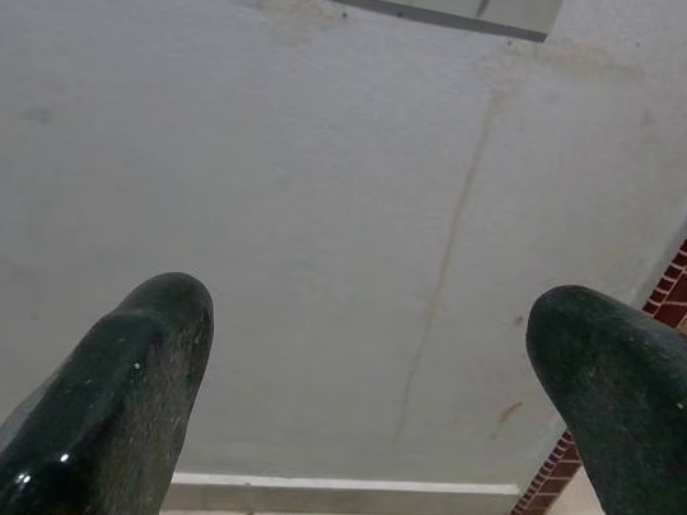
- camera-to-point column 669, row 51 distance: 55.4 cm
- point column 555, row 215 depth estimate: 64.9 cm
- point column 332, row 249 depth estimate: 64.0 cm
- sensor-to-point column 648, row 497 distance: 6.9 cm
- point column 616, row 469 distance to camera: 7.6 cm
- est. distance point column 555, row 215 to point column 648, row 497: 62.7 cm
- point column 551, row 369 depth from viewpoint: 9.6 cm
